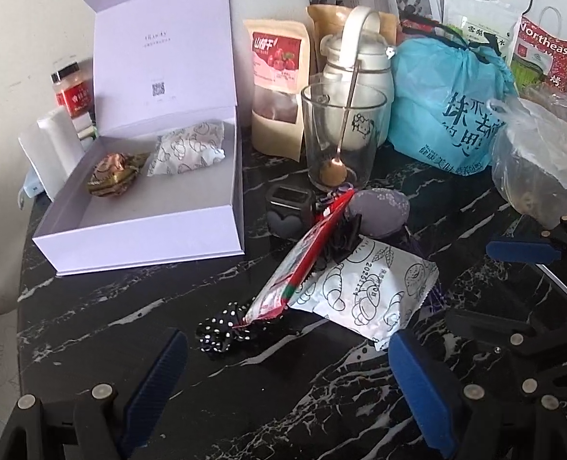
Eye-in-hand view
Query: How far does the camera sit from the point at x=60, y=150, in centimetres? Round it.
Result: It's 32 centimetres away.
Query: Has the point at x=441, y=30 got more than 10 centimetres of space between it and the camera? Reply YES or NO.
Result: YES
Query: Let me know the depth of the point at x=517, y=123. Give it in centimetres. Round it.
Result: Approximately 26 centimetres.
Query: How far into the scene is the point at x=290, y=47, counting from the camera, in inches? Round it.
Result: Roughly 11 inches from the viewpoint.
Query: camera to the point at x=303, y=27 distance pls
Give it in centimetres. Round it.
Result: The point at x=303, y=27 sits about 25 centimetres away.
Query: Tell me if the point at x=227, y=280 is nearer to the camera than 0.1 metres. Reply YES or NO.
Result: NO
